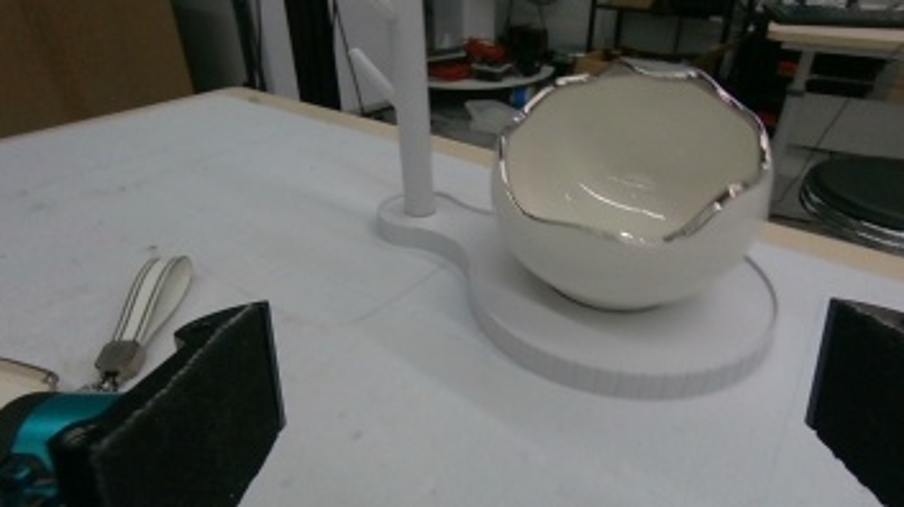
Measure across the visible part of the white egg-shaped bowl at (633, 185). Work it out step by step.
Real size ≈ 12.3 cm
Edge pixels: (492, 184), (772, 184)
Size in pixels = 772 - 492 = 280 px
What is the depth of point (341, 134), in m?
0.552
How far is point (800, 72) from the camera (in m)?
1.490
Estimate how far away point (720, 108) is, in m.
0.275
